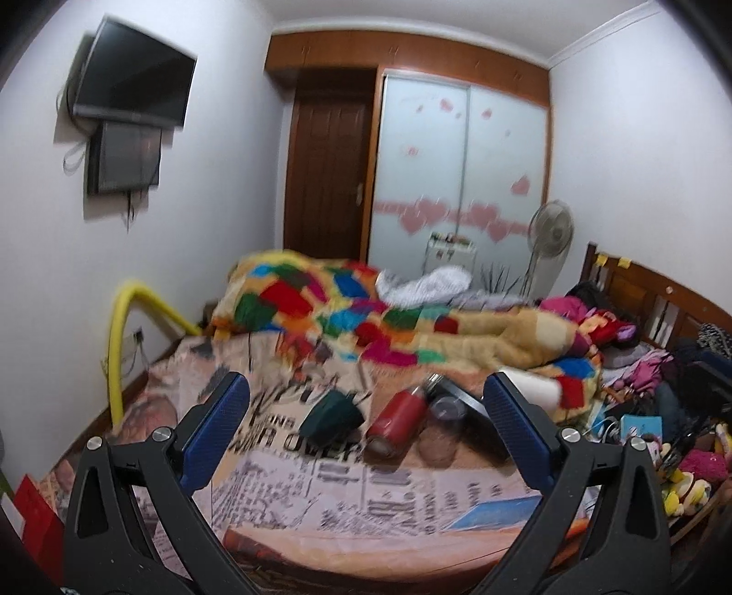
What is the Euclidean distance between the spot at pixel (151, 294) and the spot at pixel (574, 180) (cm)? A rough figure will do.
The segment joining the spot at pixel (151, 294) and the spot at pixel (574, 180) has a length of 283 centimetres.
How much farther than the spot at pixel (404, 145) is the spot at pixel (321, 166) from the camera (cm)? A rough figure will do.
Subtracting the depth of the spot at pixel (404, 145) from that of the spot at pixel (321, 166) gives 64 centimetres.
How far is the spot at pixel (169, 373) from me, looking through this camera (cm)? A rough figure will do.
Along the camera's viewing axis, the spot at pixel (169, 373) is 55 centimetres out.
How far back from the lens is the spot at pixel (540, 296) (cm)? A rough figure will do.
The spot at pixel (540, 296) has a depth from the camera of 212 centimetres.
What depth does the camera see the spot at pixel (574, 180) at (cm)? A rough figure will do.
The camera is separated from the spot at pixel (574, 180) by 158 centimetres.
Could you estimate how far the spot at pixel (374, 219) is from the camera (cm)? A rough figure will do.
From the viewpoint of this photo, the spot at pixel (374, 219) is 225 centimetres away.
